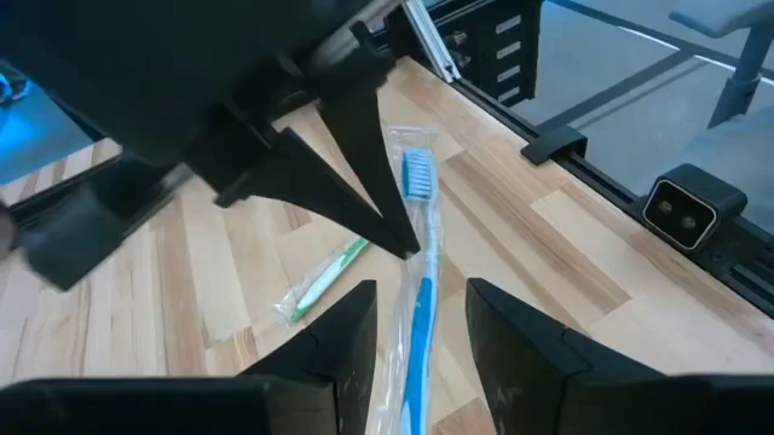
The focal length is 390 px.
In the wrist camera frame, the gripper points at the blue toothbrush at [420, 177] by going up.
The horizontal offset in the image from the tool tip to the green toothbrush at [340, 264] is 2.2 inches left.
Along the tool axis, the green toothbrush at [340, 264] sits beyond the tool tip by 8.9 inches.
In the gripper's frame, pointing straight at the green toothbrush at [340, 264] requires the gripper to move down.
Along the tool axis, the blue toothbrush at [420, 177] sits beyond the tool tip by 3.1 inches.
